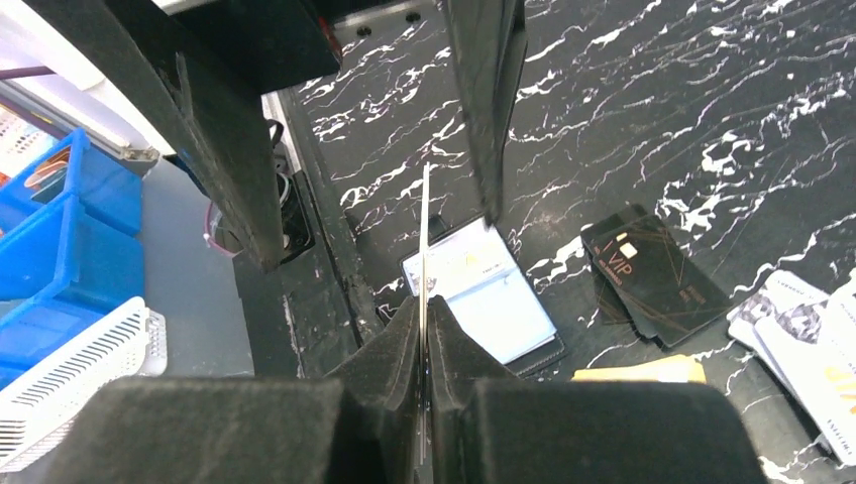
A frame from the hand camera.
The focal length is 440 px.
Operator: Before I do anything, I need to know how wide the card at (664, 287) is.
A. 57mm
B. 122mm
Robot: A
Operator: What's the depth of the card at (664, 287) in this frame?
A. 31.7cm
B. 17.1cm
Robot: A
